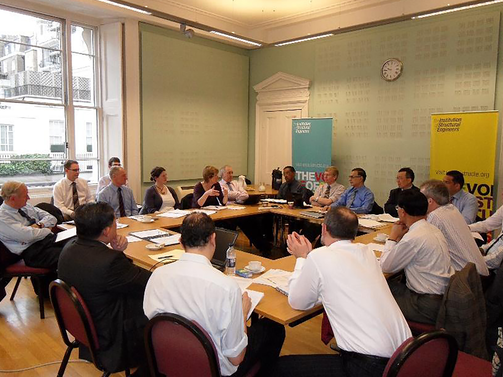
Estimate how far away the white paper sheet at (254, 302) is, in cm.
225.0
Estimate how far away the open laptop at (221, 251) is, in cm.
278.7
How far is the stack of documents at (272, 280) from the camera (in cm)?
256.6
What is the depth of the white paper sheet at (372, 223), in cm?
443.8
